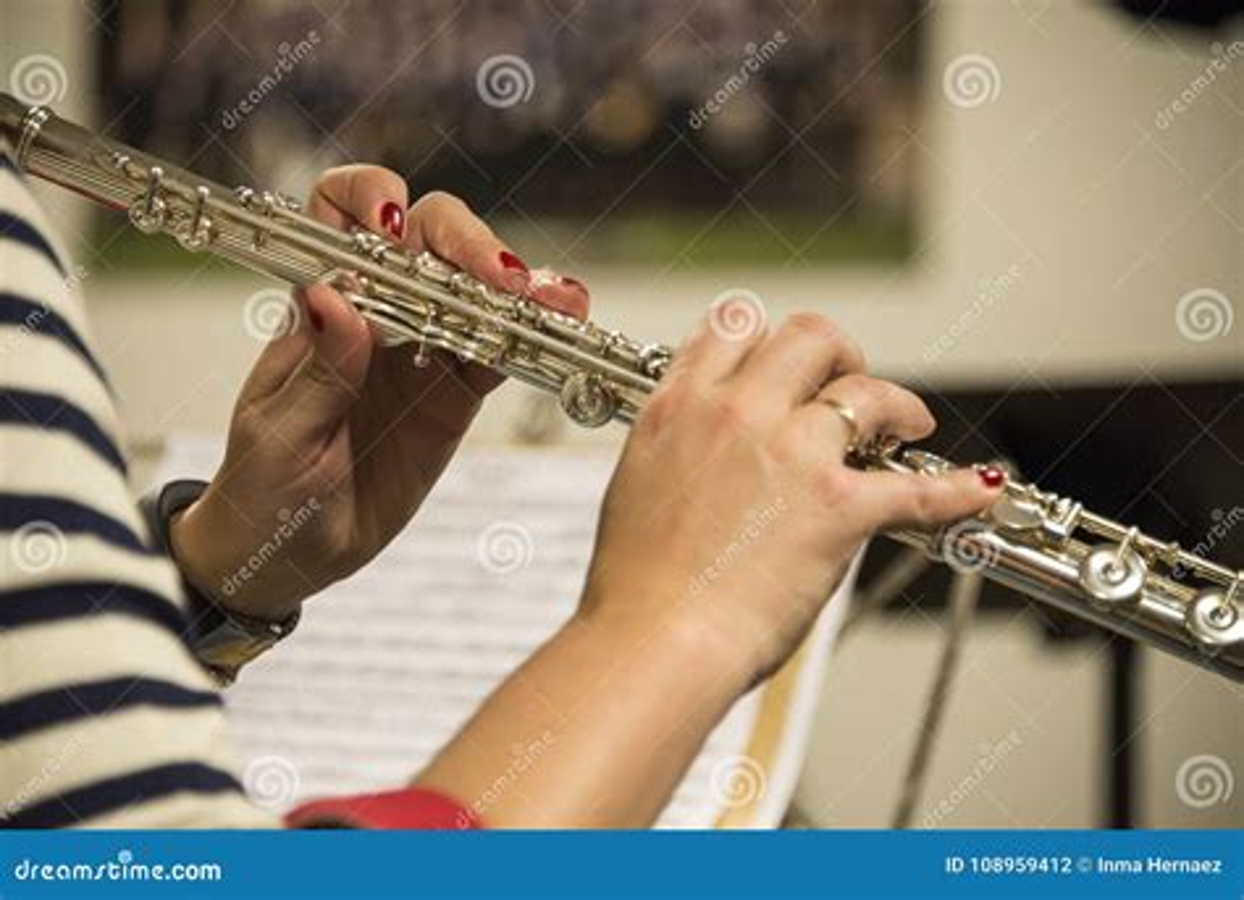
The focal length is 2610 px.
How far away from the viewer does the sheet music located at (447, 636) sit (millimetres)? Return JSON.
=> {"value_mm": 1614}
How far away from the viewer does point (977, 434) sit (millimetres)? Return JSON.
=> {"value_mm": 2005}
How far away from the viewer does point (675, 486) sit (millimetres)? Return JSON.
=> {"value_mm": 1141}
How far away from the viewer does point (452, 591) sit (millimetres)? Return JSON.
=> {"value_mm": 1642}
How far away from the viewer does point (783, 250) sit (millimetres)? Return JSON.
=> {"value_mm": 2138}
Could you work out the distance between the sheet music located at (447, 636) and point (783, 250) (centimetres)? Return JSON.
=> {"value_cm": 63.9}
